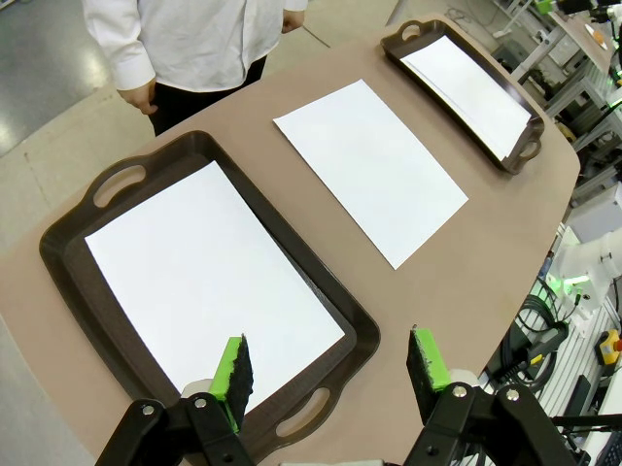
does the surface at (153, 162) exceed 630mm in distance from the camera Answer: No
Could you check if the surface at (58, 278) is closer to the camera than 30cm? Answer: No
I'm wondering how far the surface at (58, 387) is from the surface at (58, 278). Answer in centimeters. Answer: 14.1cm
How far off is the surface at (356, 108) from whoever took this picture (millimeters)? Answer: 583mm
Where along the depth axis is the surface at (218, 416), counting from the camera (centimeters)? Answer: 9.1cm
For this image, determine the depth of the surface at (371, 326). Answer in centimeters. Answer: 43.4cm
